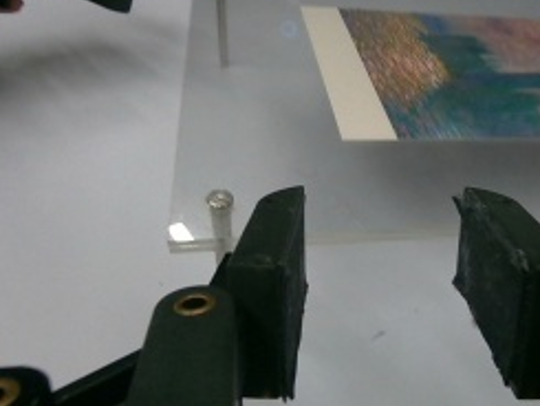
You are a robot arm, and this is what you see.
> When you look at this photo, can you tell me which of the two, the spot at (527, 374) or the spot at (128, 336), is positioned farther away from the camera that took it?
the spot at (128, 336)
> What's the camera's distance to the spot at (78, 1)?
20.0 inches
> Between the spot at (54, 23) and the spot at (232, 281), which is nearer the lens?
the spot at (232, 281)
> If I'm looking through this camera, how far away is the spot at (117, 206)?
10.3 inches
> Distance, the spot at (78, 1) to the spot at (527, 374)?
21.4 inches
